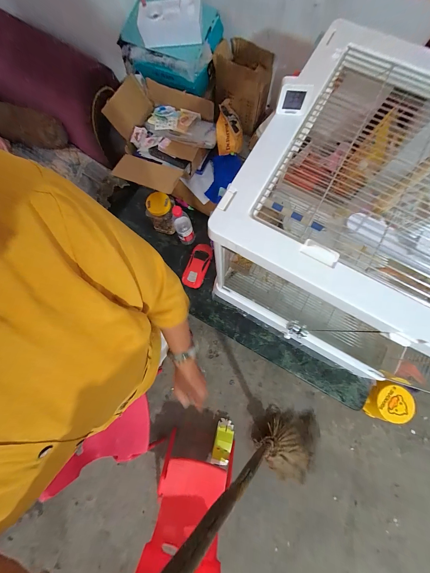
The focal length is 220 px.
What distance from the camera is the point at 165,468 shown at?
0.921 meters

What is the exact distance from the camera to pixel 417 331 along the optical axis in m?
0.270

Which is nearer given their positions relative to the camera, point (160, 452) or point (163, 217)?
point (163, 217)

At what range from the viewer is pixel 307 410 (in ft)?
3.810

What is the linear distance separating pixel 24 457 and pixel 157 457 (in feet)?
3.872

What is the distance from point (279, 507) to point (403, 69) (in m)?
1.680

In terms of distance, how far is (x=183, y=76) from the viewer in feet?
2.306

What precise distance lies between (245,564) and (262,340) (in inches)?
45.33

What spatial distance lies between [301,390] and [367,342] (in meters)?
0.567

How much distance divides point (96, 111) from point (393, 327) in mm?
1271

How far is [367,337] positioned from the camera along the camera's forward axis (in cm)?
77.4

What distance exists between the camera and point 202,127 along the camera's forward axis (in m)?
0.800

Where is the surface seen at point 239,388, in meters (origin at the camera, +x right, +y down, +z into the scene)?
(0.138, 0.569, 1.202)

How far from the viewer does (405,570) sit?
1081mm

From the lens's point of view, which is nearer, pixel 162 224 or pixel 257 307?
pixel 257 307

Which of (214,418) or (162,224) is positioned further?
(214,418)

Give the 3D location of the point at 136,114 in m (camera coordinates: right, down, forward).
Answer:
(-0.289, -0.634, 0.795)

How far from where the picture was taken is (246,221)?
1.020 ft

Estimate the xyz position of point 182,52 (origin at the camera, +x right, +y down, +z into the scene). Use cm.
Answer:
(-10.2, -74.2, 68.4)

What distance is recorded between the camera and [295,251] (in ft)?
0.981

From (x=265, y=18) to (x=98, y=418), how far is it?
1.153 meters
